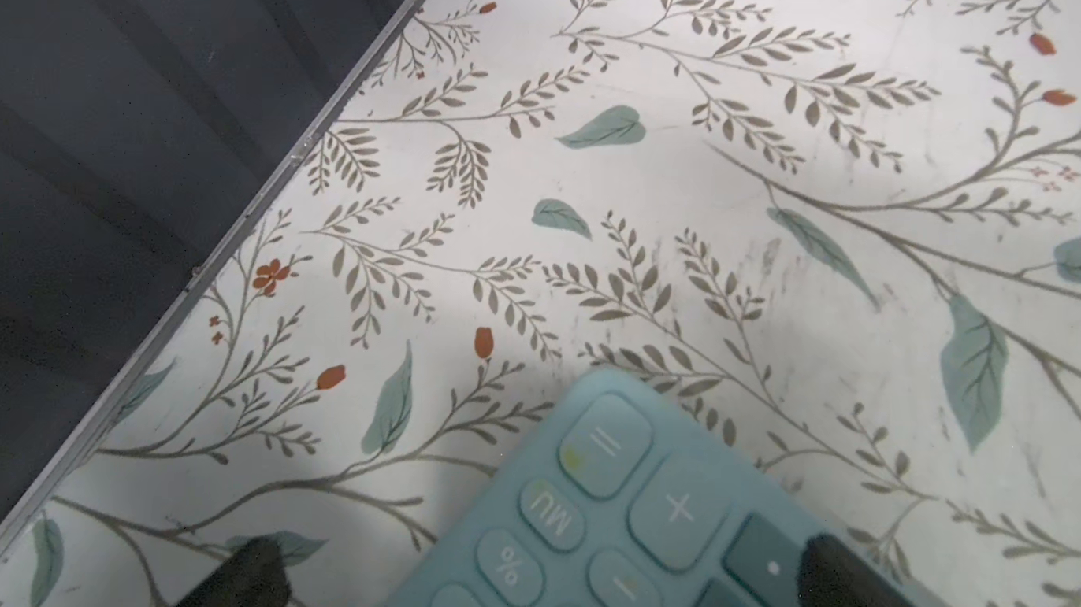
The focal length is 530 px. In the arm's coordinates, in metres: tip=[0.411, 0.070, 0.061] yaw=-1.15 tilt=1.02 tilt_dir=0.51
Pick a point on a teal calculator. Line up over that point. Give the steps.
Teal calculator: at (610, 470)
Going straight down, the gripper lands at: (557, 570)
Offset right in the image ≈ 0.013 m
Offset up in the image ≈ 0.021 m
Image right, in the arm's axes = (cos(yaw), sin(yaw)) = (cos(-1.15), sin(-1.15)) = (0.408, -0.913)
Image up, in the arm's axes = (-sin(yaw), cos(yaw)) = (0.913, 0.408)
Move = offset right × image right + offset up × image up = 0.013 × (0.408, -0.913) + 0.021 × (0.913, 0.408) = (0.024, -0.003) m
New position = tip + move = (0.411, 0.070) + (0.024, -0.003) = (0.435, 0.067) m
Distance to move = √(0.024² + (-0.003)²) = 0.024 m
Lined up already (within 0.02 m)? 0.024 ≥ 0.02, so no
